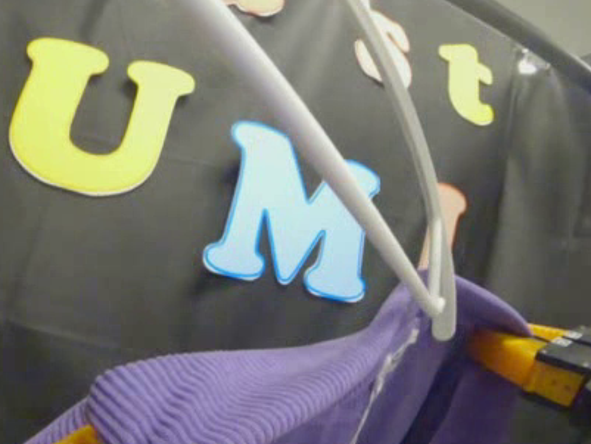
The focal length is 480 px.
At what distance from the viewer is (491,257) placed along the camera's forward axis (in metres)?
1.336

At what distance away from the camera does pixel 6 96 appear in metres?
0.748

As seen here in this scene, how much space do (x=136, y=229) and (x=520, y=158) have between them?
124.0 cm

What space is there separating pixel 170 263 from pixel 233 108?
1.290 feet

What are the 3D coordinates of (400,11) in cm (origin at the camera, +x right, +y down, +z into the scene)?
(35.9, -66.9, 125.5)

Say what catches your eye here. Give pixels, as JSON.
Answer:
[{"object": "rail", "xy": [540, 46]}, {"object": "purple garment", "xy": [267, 394]}]

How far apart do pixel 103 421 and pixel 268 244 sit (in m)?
0.875

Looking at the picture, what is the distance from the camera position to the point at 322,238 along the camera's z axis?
3.430 ft

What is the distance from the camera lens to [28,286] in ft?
2.469

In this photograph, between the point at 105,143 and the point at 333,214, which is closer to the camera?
the point at 105,143

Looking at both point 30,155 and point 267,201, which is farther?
point 267,201

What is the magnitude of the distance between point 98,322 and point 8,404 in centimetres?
26.0

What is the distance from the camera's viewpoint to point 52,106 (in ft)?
2.630

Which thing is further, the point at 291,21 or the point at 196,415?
the point at 291,21

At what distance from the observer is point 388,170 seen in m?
1.168

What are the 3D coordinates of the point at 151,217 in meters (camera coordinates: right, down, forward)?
(-0.276, -0.008, 0.875)

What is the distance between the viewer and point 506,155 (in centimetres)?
144.9

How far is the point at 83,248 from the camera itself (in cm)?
80.8
